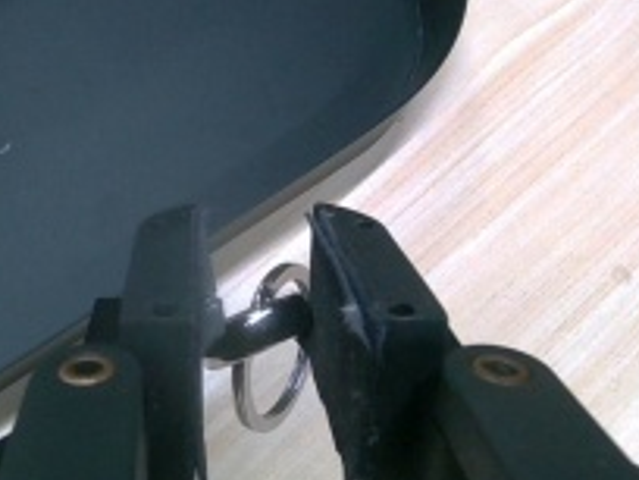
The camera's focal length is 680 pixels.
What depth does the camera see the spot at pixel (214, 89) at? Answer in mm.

210

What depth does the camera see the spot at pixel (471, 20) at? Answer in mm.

256

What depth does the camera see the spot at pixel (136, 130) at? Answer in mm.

197

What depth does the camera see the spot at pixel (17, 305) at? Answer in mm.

169

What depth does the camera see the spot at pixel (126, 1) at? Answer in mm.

210

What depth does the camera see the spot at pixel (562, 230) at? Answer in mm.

237

